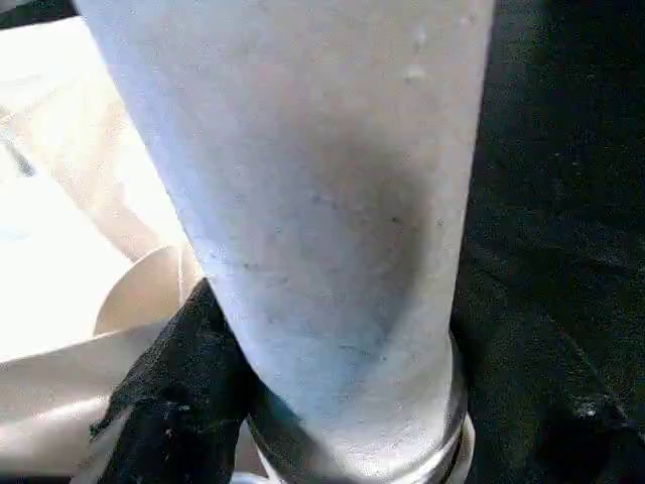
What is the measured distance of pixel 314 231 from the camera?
0.050m

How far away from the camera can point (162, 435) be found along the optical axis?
58 mm

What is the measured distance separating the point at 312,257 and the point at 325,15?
0.028 meters

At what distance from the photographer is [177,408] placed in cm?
6.1

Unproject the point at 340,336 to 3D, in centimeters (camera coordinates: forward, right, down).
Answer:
(6.1, 0.3, 1.4)

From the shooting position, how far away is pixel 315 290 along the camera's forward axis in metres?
0.055

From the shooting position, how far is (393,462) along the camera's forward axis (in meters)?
0.082

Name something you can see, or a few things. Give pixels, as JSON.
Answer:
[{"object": "thick white tapered leg", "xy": [324, 203]}]

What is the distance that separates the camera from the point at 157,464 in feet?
0.183

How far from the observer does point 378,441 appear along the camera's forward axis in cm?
7.9

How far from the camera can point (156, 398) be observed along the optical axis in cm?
6.1

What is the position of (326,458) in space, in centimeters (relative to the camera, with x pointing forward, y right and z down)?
(8.2, 0.1, 4.4)
